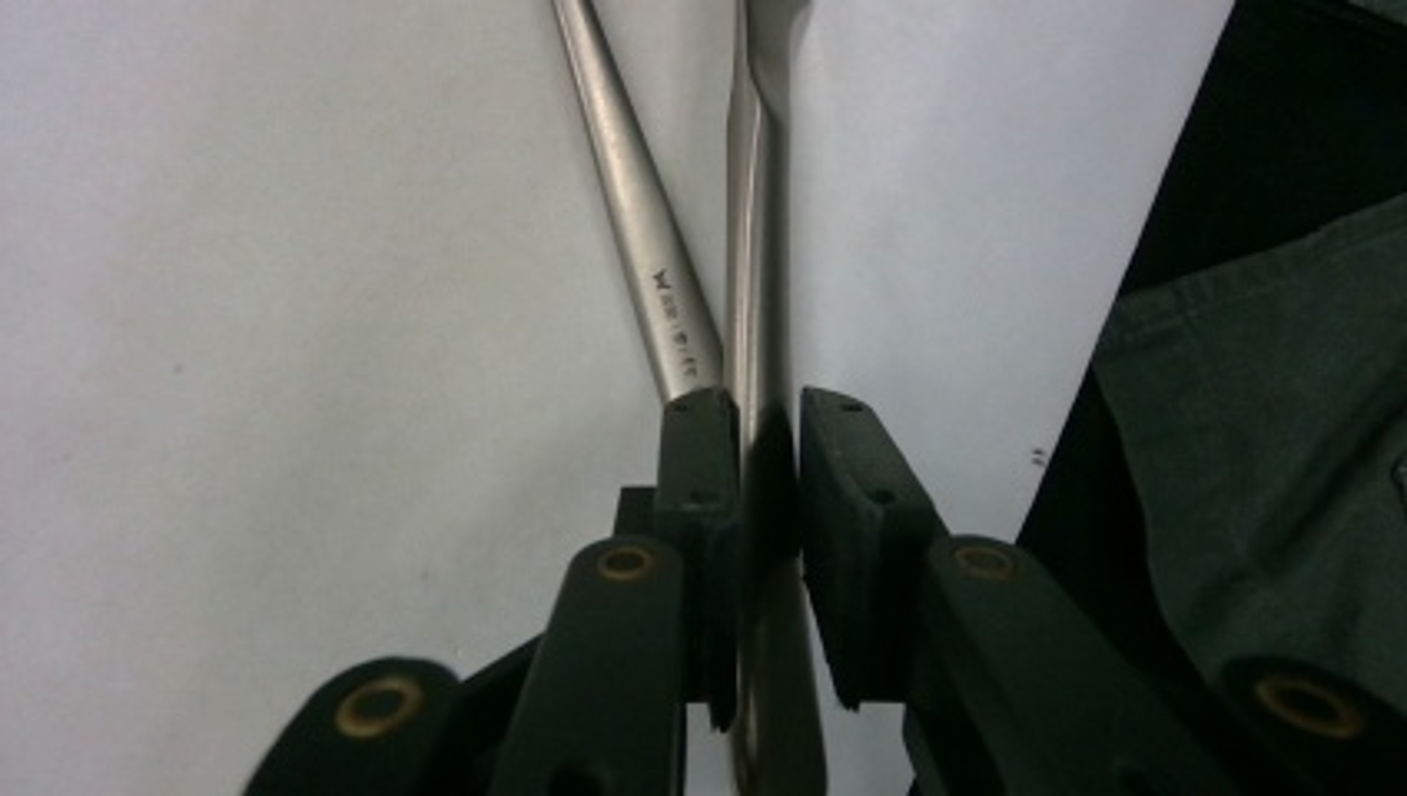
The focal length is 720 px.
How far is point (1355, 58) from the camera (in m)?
0.19
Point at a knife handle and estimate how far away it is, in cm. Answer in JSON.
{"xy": [758, 250], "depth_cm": 11.6}
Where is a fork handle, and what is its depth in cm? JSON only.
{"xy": [642, 213], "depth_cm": 12.9}
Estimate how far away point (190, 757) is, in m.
0.12
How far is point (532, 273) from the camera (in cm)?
12.9
